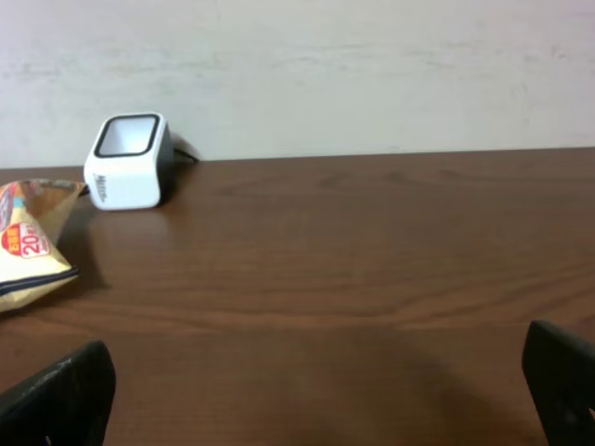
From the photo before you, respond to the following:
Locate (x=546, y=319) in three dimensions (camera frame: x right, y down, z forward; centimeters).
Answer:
(19.4, 7.5, 30.7)

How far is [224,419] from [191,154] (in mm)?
444

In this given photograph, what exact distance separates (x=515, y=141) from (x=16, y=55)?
71.3 cm

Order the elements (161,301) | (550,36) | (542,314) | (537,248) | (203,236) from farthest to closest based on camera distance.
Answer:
(550,36) → (203,236) → (537,248) → (161,301) → (542,314)

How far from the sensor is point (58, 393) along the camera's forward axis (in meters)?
0.076

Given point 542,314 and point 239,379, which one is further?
point 542,314

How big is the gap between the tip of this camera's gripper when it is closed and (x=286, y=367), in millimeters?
204

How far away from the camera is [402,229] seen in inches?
16.81

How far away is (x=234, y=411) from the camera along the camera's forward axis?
0.853ft

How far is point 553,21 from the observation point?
49.6 centimetres

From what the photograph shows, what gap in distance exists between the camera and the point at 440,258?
0.381 metres

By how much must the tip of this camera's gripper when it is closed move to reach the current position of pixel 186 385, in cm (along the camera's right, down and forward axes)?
(-7.9, 7.9, 18.6)

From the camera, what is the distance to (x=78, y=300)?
365mm

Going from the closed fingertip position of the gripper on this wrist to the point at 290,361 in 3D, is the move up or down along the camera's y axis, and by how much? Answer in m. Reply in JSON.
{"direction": "down", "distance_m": 0.065}

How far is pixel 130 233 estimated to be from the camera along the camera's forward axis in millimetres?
456

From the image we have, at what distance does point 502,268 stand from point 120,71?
0.535m

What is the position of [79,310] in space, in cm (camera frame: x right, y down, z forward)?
(-18.9, 7.6, 35.4)

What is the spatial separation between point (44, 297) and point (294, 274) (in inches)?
9.07

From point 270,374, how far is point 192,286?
12.6cm

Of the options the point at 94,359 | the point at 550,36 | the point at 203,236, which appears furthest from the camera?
the point at 550,36

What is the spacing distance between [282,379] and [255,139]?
0.401 m

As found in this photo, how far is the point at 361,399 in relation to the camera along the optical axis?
10.26 inches

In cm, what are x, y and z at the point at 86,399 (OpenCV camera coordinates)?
(-4.4, 3.7, 8.5)

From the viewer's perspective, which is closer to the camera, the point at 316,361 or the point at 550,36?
the point at 316,361

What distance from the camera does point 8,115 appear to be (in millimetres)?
600

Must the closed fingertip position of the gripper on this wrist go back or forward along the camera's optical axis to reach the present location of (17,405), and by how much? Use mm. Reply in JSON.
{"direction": "back", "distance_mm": 28}
